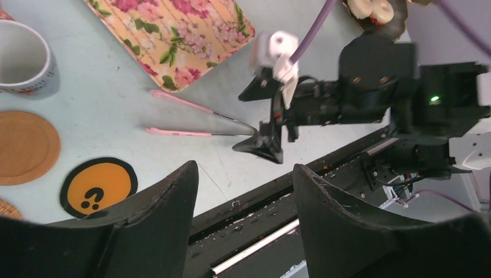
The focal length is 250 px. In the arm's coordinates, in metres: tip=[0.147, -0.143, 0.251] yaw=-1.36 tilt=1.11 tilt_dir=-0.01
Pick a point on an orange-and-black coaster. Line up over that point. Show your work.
Orange-and-black coaster: pixel (101, 182)
Spot straight below the gripper: (177, 178)
Gap right in the picture ≈ -0.100 m
Gap up in the picture ≈ -0.007 m
Picture right, in the arm's axes = (cos(yaw), sin(yaw)) = (cos(-1.36), sin(-1.36)) = (0.209, -0.978)
Picture up, in the arm's axes = (-sin(yaw), cos(yaw)) = (0.978, 0.209)
Move = gap right × picture right + gap up × picture up = -0.100 × (0.209, -0.978) + (-0.007) × (0.978, 0.209) = (-0.028, 0.096) m
Target = tip + move = (0.147, -0.143) + (-0.028, 0.096) = (0.119, -0.047) m
Length of the move = √((-0.028)² + 0.096²) = 0.100 m
Already lined up (within 0.02 m)? 0.100 ≥ 0.02, so no
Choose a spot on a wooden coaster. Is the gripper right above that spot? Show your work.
Wooden coaster: pixel (29, 138)
Spot straight below the gripper: (177, 178)
Gap right in the picture ≈ -0.181 m
Gap up in the picture ≈ 0.047 m
Picture right, in the arm's axes = (cos(yaw), sin(yaw)) = (cos(-1.36), sin(-1.36)) = (0.209, -0.978)
Picture up, in the arm's axes = (-sin(yaw), cos(yaw)) = (0.978, 0.209)
Move = gap right × picture right + gap up × picture up = -0.181 × (0.209, -0.978) + 0.047 × (0.978, 0.209) = (0.008, 0.187) m
Target = tip + move = (0.147, -0.143) + (0.008, 0.187) = (0.155, 0.044) m
Length of the move = √(0.008² + 0.187²) = 0.187 m
Lined up (within 0.02 m)? 0.187 ≥ 0.02, so no
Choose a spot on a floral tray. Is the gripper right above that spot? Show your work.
Floral tray: pixel (179, 35)
Spot straight below the gripper: (177, 178)
Gap right in the picture ≈ -0.007 m
Gap up in the picture ≈ 0.234 m
Picture right, in the arm's axes = (cos(yaw), sin(yaw)) = (cos(-1.36), sin(-1.36)) = (0.209, -0.978)
Picture up, in the arm's axes = (-sin(yaw), cos(yaw)) = (0.978, 0.209)
Move = gap right × picture right + gap up × picture up = -0.007 × (0.209, -0.978) + 0.234 × (0.978, 0.209) = (0.227, 0.056) m
Target = tip + move = (0.147, -0.143) + (0.227, 0.056) = (0.374, -0.087) m
Length of the move = √(0.227² + 0.056²) = 0.234 m
Lined up (within 0.02 m)? 0.234 ≥ 0.02, so no
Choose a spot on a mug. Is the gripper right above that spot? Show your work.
Mug: pixel (26, 56)
Spot straight below the gripper: (177, 178)
Gap right in the picture ≈ -0.185 m
Gap up in the picture ≈ 0.139 m
Picture right, in the arm's axes = (cos(yaw), sin(yaw)) = (cos(-1.36), sin(-1.36)) = (0.209, -0.978)
Picture up, in the arm's axes = (-sin(yaw), cos(yaw)) = (0.978, 0.209)
Move = gap right × picture right + gap up × picture up = -0.185 × (0.209, -0.978) + 0.139 × (0.978, 0.209) = (0.097, 0.210) m
Target = tip + move = (0.147, -0.143) + (0.097, 0.210) = (0.244, 0.067) m
Length of the move = √(0.097² + 0.210²) = 0.231 m
Lined up (within 0.02 m)? 0.231 ≥ 0.02, so no
